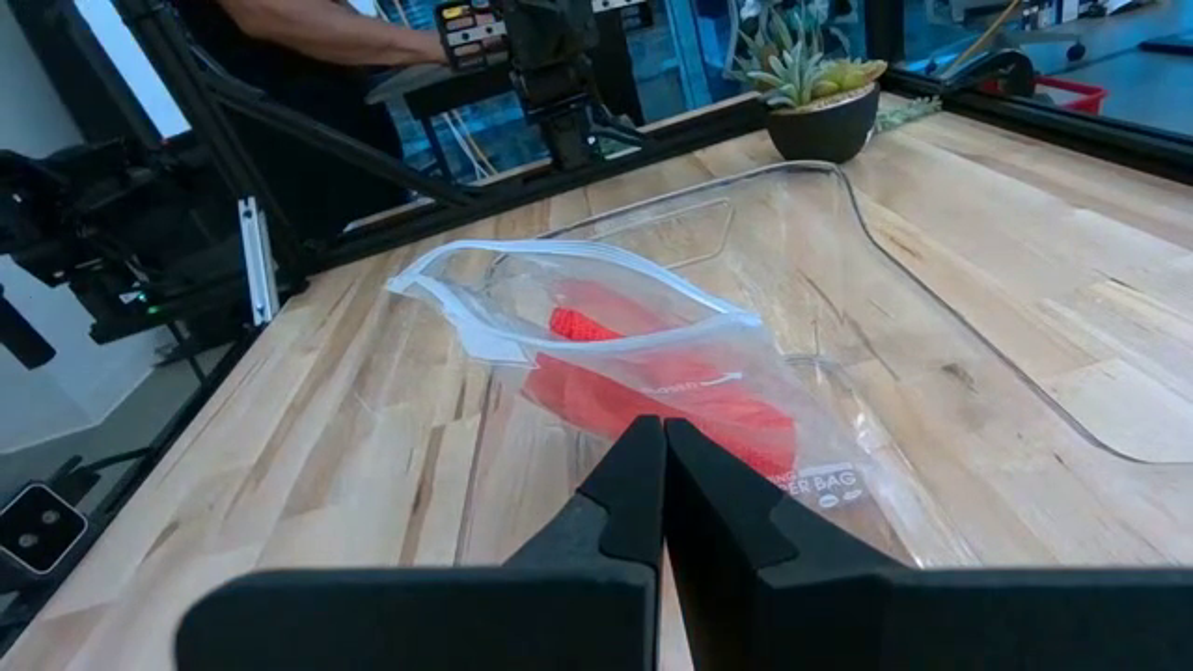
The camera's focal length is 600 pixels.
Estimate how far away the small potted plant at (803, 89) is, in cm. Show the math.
Real span ≈ 12.9 cm
Edge pixels: (749, 54), (869, 132)
Span in pixels = √((869 − 749)² + (132 − 54)²) = 143 px
Distance from the camera = focal length × real span / span in pixels = 600 × 12.9 / 143 = 54.1 cm
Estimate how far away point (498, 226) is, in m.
0.690
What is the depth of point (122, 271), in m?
0.749
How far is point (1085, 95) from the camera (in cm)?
210.2
